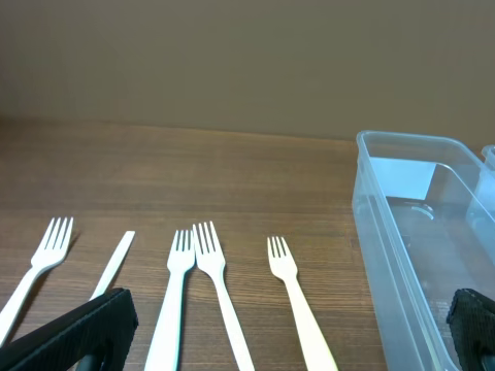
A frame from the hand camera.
If the gripper were to line up with the container located at (454, 236), would it shift left or right?
Answer:
right
If the gripper were to line up with the white plastic fork located at (48, 257), would it shift left or right?
Answer:
left
Along the approach vector, what's the offset from the TCP to the white plastic fork located at (48, 257)? [cm]
Answer:
18.9 cm
